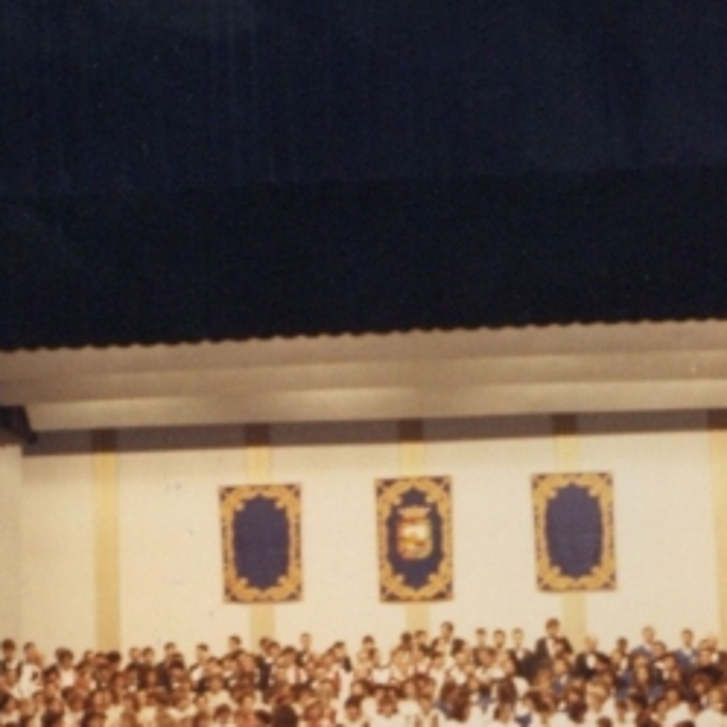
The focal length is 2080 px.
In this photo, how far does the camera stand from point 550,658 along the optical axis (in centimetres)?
1678

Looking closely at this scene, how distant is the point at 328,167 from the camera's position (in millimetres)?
15092

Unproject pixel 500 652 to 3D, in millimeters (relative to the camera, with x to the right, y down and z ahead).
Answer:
(1104, 2322, 16608)

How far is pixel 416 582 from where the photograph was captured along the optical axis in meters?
19.9

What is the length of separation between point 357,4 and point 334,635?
271 inches

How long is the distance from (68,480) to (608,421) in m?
5.32

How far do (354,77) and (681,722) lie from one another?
17.1 ft

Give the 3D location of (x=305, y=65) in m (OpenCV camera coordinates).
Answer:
(-0.42, -2.13, 15.21)

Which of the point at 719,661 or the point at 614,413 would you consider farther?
the point at 614,413

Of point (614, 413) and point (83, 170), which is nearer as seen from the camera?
point (83, 170)

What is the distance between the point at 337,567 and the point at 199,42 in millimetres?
6449

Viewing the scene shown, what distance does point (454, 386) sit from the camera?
18844mm

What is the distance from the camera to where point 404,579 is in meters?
19.9

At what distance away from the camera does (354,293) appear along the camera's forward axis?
53.3 feet

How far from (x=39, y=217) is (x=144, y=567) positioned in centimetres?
489

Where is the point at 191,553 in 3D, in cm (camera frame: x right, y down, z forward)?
(-167, 184, 2012)

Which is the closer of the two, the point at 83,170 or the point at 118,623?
the point at 83,170

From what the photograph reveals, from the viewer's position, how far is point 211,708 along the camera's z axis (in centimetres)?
1558

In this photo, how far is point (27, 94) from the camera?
50.0ft

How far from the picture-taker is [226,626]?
19.9m

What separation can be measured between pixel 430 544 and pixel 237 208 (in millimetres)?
5010
